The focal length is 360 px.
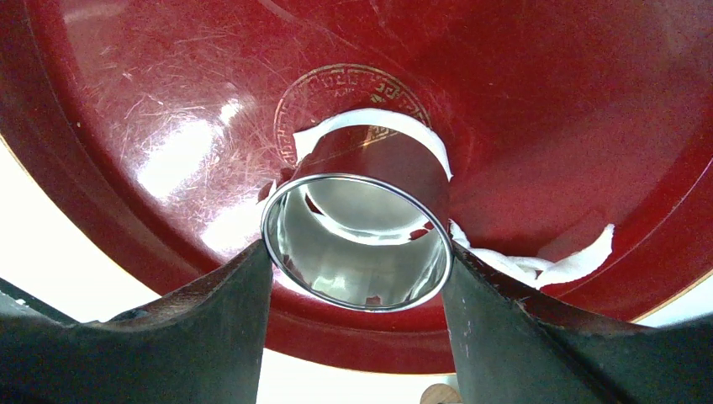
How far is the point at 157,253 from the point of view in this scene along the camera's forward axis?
8.43 inches

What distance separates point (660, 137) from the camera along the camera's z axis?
13.6 centimetres

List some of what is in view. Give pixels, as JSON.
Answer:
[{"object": "steel ring cutter", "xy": [336, 279]}]

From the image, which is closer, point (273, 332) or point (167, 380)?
point (167, 380)

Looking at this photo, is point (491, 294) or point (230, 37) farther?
point (230, 37)

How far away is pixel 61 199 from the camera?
17.8 cm

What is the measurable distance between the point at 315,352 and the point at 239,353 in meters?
0.147

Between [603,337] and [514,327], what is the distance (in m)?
0.029

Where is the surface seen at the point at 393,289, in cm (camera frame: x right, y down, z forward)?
(1.3, 3.5, 14.5)

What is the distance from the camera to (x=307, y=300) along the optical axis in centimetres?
23.4

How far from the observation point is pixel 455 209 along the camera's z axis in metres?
0.171

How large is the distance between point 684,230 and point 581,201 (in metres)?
0.040

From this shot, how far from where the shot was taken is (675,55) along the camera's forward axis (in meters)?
0.119

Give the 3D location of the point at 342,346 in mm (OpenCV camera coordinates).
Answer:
(-11, 93, 236)

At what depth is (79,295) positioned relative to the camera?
0.932 ft

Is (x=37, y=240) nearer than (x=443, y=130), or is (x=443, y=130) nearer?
(x=443, y=130)

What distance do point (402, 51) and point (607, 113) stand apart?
0.079 meters

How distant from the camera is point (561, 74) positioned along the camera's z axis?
0.417ft
